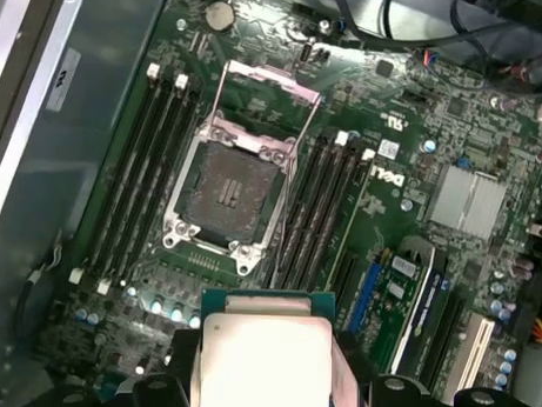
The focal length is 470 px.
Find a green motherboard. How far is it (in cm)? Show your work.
Position in the image: (285, 158)
Edge pixels: (104, 160), (510, 318)
Size in pixels = sqrt((510 - 104)**2 + (318 - 160)**2) = 436 px
True size ~ 30.6 cm
Distance from the camera = focal length * true size / size in pixels = 470 * 30.6 / 436 = 33.0 cm
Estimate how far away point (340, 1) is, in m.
0.29
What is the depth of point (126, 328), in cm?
32.6
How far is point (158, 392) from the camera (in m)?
0.10
